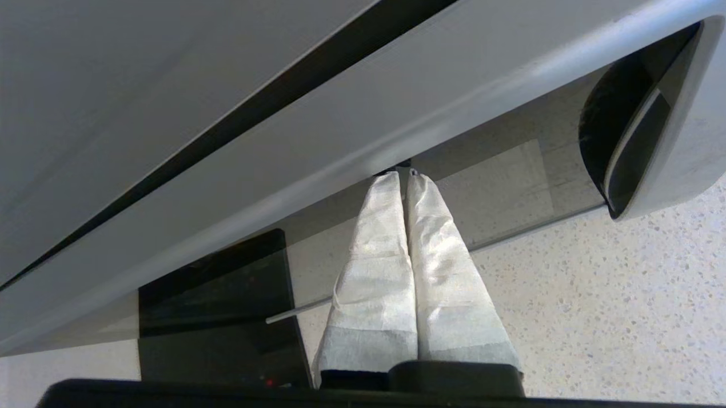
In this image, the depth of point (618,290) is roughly 293 millimeters.
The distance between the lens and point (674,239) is 281 millimeters.
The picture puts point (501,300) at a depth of 335 millimeters.
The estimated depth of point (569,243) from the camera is 315 millimeters.
